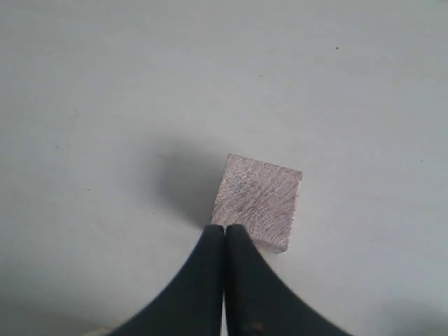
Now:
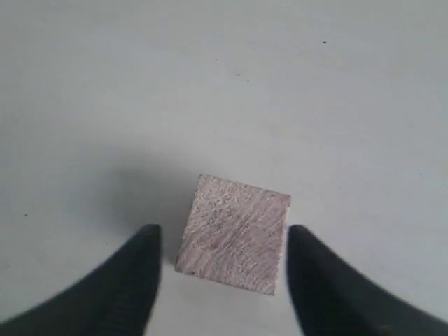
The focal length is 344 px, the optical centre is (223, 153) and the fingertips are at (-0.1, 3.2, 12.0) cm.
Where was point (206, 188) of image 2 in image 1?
[233, 165]
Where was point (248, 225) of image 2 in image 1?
[267, 194]
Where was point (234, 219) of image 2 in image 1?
[256, 189]
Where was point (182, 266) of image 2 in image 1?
[214, 223]
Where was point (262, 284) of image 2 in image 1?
[278, 239]
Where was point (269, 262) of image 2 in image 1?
[284, 222]
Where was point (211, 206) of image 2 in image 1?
[237, 179]
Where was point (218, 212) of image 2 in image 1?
[242, 184]
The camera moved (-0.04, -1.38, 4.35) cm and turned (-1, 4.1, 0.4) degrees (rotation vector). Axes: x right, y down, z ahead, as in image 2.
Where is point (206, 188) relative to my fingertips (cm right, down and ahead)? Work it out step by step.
In image 1: (233, 165)
Lens distortion: small
Corrected for the turn = (233, 165) rotated by (1, -4.1, -0.4) degrees = (208, 159)
Disparity in y = 159 − 188 = -29 px
Pixels from centre = 159 − 153 = 6 px
Depth = (focal length × move down − pixels from centre × move ahead) ÷ disparity = (344 × (-1.38) − 6 × 4.35) ÷ (-29) = (-474.72 − 26.1) ÷ (-29) = -500.82 ÷ (-29) = 17.3 cm
Right of the camera = (x − centre x) × depth ÷ focal length = (206 − 223) × 17.3 ÷ 344 = -0.9 cm
Down from the camera = (y − centre y) × depth ÷ focal length = (188 − 153) × 17.3 ÷ 344 = 1.8 cm
Offset = (right, down, depth) − fingertips = (-0.9, 1.8, 17.3) − (-0.1, 3.2, 12.0) = (-0.8, -1.4, 5.3) cm
Between the fingers? no
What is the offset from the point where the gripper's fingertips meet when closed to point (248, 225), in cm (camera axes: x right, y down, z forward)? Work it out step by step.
In image 1: (267, 194)
Lens distortion: small
Corrected for the turn = (267, 194) rotated by (1, -4.1, -0.4) degrees = (242, 187)
Disparity in y = 187 − 225 = -38 px
Pixels from centre = 187 − 153 = 34 px
Depth = (focal length × move down − pixels from centre × move ahead) ÷ disparity = (344 × (-1.38) − 34 × 4.35) ÷ (-38) = (-474.72 − 147.9) ÷ (-38) = -622.62 ÷ (-38) = 16.4 cm
Right of the camera = (x − centre x) × depth ÷ focal length = (248 − 223) × 16.4 ÷ 344 = 1.2 cm
Down from the camera = (y − centre y) × depth ÷ focal length = (225 − 153) × 16.4 ÷ 344 = 3.4 cm
Offset = (right, down, depth) − fingertips = (1.2, 3.4, 16.4) − (-0.1, 3.2, 12.0) = (1.3, 0.2, 4.4) cm
Between the fingers? no
